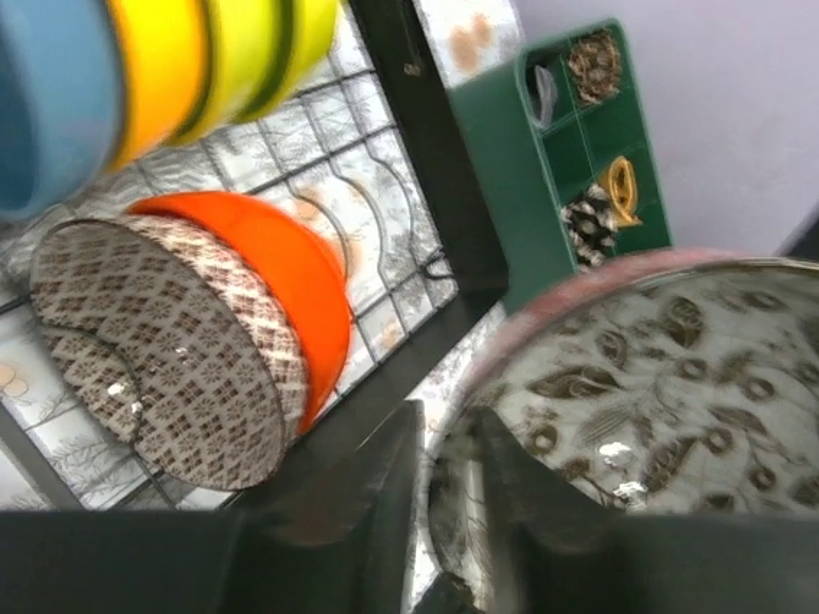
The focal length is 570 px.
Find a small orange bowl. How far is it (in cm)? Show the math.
Pixel: (296, 263)
Edges: (200, 192), (341, 372)
Size in pixels = sqrt((341 - 200)**2 + (372 - 192)**2) = 229 px
True size ~ 8.5 cm
Distance = focal length * true size / size in pixels = 570 * 8.5 / 229 = 21.2 cm
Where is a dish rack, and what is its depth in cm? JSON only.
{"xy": [354, 165], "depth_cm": 37.8}
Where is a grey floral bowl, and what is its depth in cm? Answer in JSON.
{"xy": [753, 385], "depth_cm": 15.8}
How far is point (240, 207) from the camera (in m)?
0.21
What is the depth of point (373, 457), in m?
0.10
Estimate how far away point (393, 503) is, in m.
0.08
